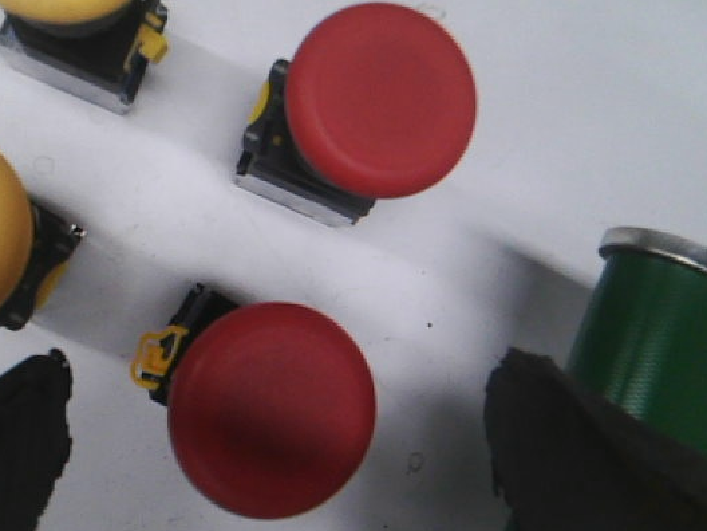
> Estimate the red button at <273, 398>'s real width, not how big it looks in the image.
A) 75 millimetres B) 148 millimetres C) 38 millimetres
C
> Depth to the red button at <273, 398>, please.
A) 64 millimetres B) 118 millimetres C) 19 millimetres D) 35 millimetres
B
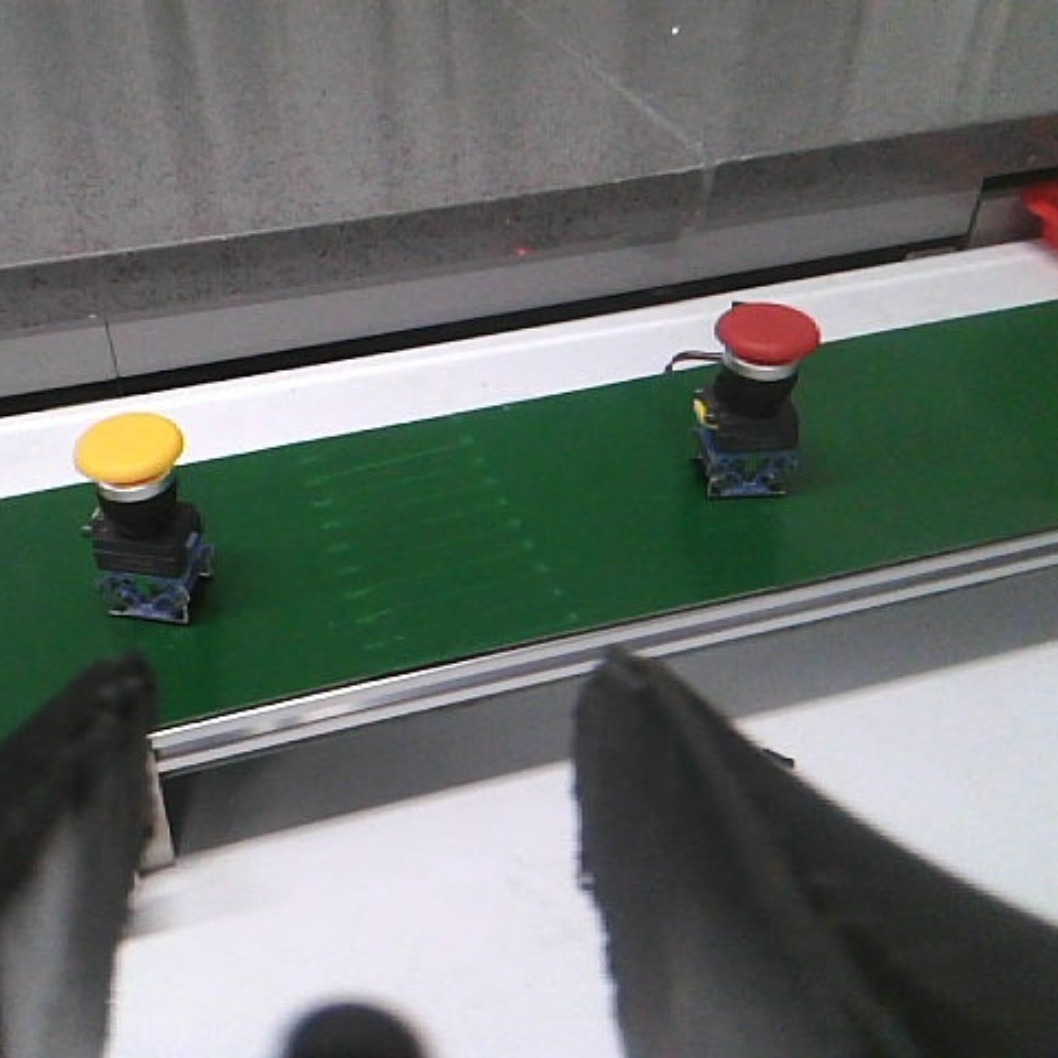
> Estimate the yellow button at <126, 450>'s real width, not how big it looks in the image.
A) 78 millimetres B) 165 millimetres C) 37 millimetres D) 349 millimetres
C
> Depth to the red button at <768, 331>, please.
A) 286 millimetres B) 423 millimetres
B
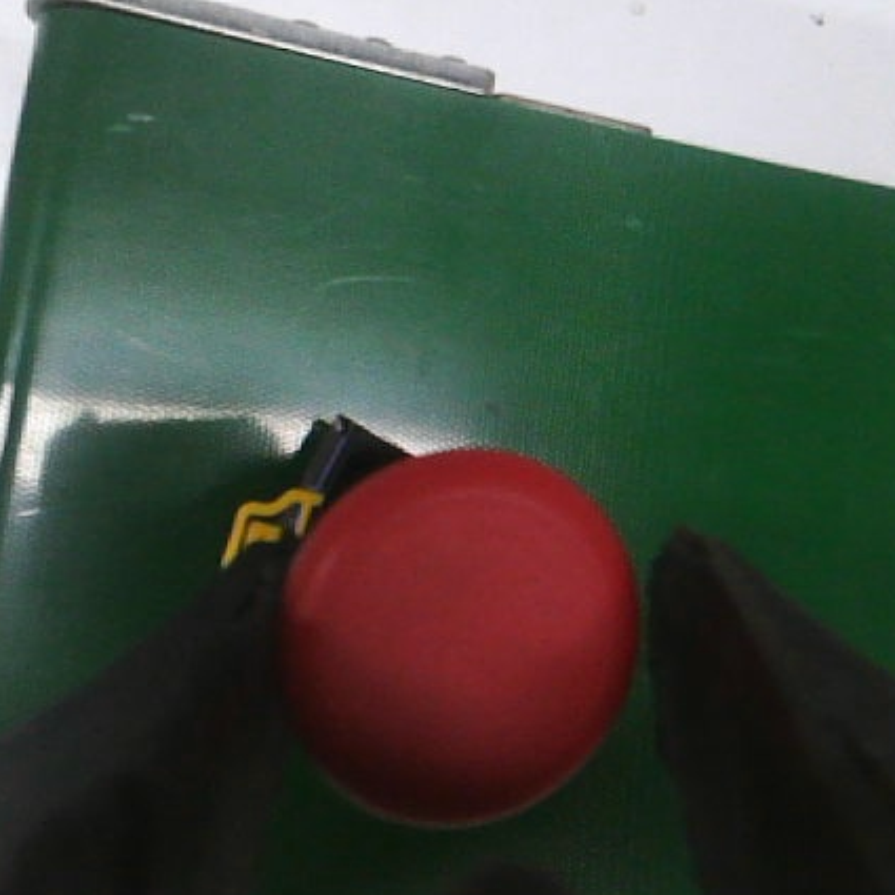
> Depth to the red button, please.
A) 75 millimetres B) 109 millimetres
B
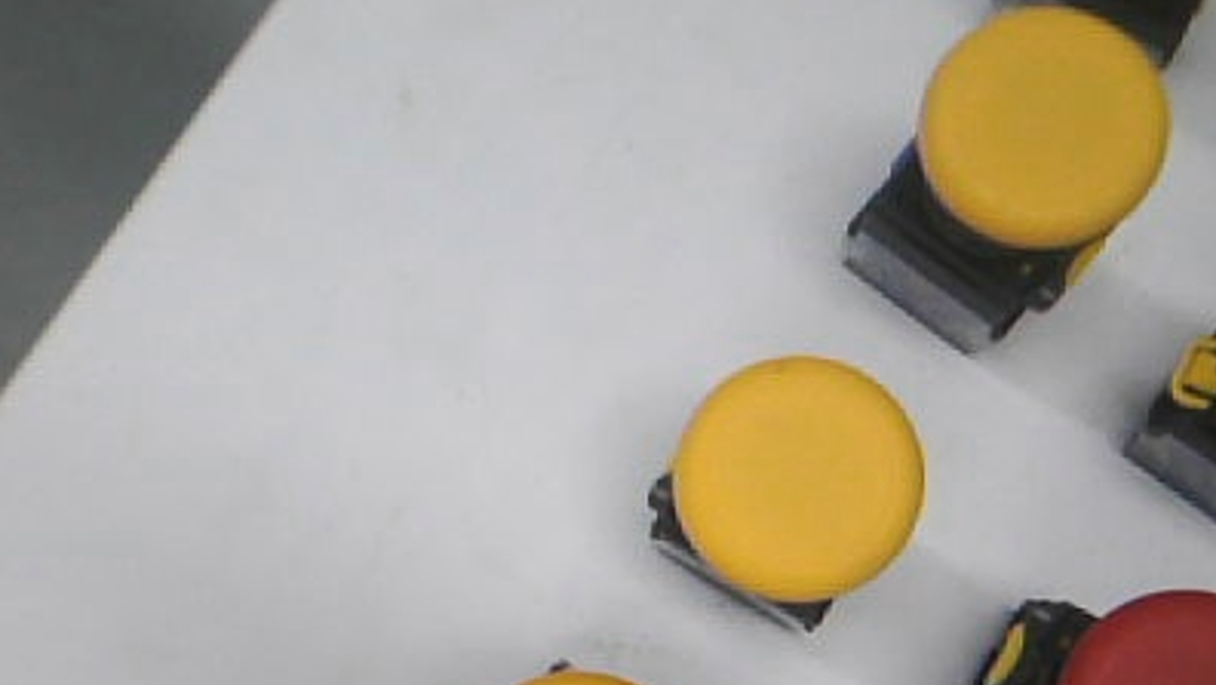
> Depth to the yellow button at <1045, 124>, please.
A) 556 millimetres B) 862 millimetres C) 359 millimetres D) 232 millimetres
D
